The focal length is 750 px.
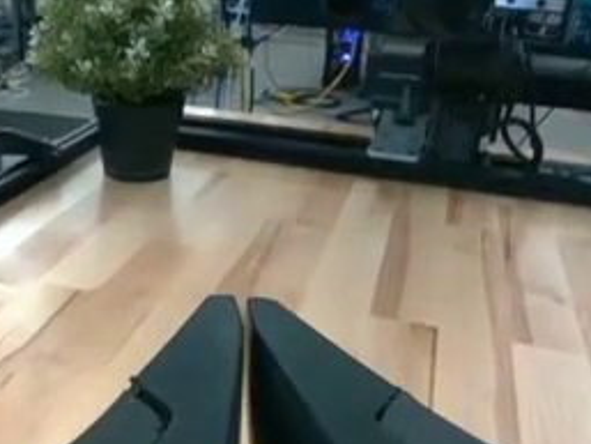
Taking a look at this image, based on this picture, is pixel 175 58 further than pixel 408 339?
Yes

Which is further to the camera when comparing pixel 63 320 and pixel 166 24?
pixel 166 24

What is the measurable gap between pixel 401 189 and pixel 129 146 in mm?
205

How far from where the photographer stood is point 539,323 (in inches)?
16.32

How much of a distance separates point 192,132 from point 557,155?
0.966 ft

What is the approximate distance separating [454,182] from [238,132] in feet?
0.610

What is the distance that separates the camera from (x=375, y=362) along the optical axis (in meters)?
0.376

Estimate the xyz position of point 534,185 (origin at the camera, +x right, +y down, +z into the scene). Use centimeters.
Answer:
(17.0, -2.7, 57.4)

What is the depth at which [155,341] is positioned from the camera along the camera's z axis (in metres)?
0.378

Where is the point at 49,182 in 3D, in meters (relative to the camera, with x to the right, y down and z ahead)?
(-0.185, -0.029, 0.539)

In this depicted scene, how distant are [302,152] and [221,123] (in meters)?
0.094

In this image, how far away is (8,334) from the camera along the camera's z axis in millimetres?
372

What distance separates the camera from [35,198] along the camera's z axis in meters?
0.514

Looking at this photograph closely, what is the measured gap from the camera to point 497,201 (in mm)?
547

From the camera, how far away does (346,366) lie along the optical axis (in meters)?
0.083

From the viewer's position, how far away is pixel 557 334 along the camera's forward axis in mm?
407

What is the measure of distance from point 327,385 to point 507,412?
0.963 feet

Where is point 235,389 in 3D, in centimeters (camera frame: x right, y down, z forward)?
(-0.6, 1.7, 7.5)

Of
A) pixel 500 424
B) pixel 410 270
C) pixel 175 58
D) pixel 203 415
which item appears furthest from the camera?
pixel 175 58

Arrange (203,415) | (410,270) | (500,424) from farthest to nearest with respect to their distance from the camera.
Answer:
(410,270) > (500,424) > (203,415)

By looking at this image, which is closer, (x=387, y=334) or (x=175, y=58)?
(x=387, y=334)

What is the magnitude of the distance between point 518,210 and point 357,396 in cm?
48.4

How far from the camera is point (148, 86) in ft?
1.884
